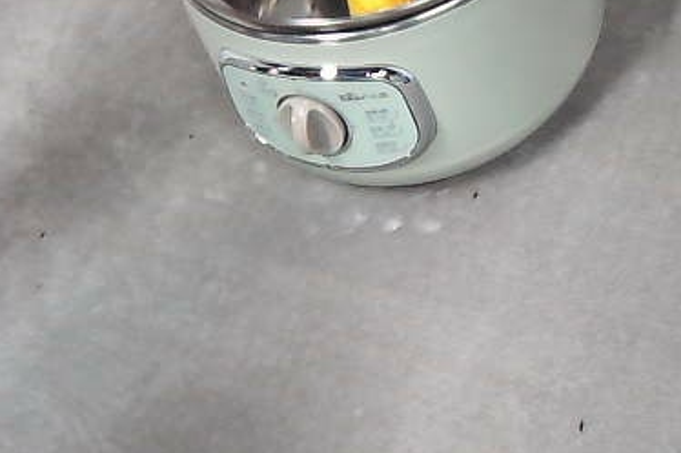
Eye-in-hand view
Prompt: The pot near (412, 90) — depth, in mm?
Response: Around 419 mm.

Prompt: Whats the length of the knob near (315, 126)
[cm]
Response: Around 4.0 cm.

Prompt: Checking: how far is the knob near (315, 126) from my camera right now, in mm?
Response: Around 437 mm.

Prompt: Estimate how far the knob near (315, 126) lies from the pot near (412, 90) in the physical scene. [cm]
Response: Around 5.7 cm.

